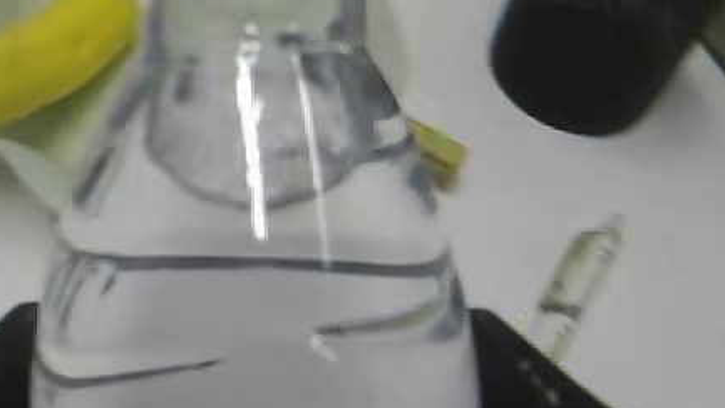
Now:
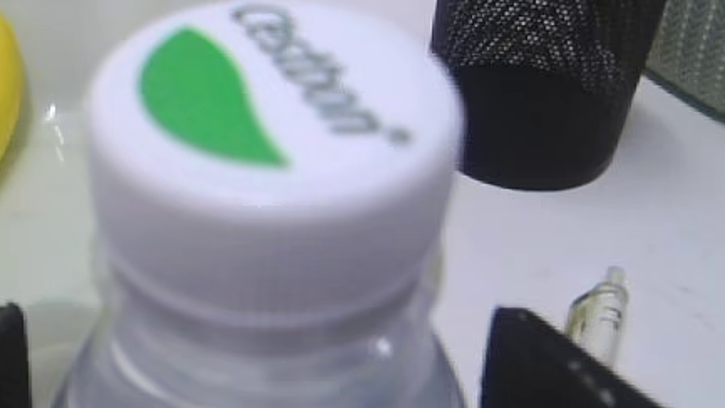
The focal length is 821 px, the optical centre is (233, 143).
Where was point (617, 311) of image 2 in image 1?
[608, 251]
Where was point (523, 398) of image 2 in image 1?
on the gripper
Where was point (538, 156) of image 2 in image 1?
[584, 107]
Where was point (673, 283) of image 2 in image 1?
[660, 232]
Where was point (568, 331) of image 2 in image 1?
[565, 256]
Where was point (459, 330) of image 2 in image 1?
[482, 237]
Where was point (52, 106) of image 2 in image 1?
out of view
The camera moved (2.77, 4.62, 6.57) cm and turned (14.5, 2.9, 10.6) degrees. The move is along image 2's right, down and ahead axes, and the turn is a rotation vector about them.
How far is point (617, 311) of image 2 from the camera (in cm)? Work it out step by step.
Match in image 1: (608, 251)
Lens distortion: small
Without the rotation = (608, 251) rotated by (-14.5, -2.9, -10.6) degrees = (612, 396)
Parallax in y = 396 − 311 = 85 px
Pixels from centre = 396 − 143 = 253 px
Depth = (focal length × move down − pixels from centre × move ahead) / parallax = (821 × 4.62 − 253 × 6.57) / 85 = (3793.02 − 1662.21) / 85 = 2130.81 / 85 = 25.1 cm
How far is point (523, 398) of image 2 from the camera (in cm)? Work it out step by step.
Match in image 1: it moves with the camera, so can't triangulate
Depth ≈ 10.3 cm
